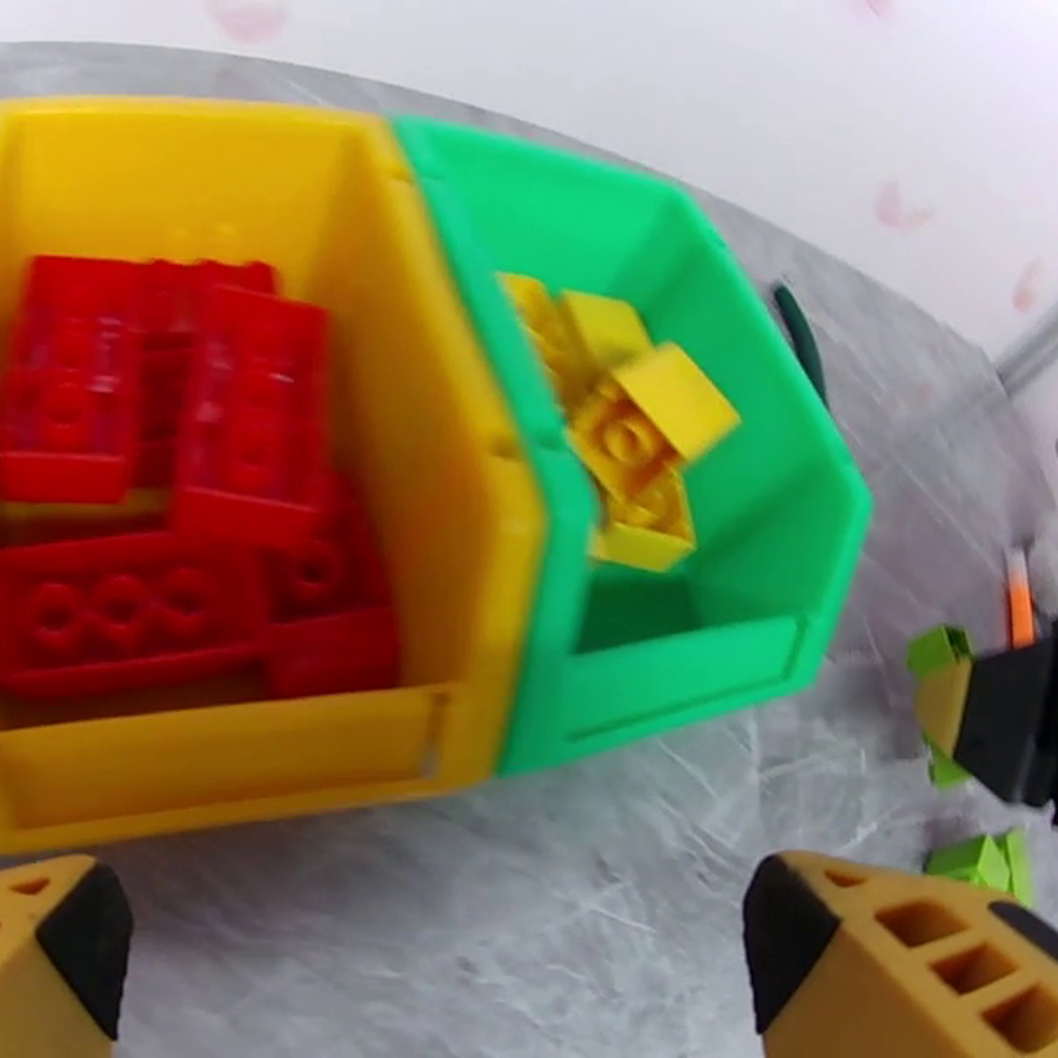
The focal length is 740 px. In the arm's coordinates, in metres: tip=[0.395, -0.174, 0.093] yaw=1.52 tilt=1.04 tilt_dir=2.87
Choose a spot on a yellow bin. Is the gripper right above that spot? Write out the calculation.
Yellow bin: at (303, 188)
Where the gripper would land: (323, 911)
Offset right in the image: about -0.036 m
Offset up in the image: about 0.186 m
Image right, in the arm's axes = (cos(yaw), sin(yaw)) = (cos(1.52), sin(1.52)) = (0.051, 0.999)
Image up, in the arm's axes = (-sin(yaw), cos(yaw)) = (-0.999, 0.051)
Move = offset right * image right + offset up * image up = -0.036 * (0.051, 0.999) + 0.186 * (-0.999, 0.051) = (-0.188, -0.026) m
Target = tip + move = (0.395, -0.174) + (-0.188, -0.026) = (0.207, -0.200) m
Distance to move = sqrt((-0.188)^2 + (-0.026)^2) = 0.190 m
Lined up (within 0.02 m)? 0.190 >= 0.02, so no
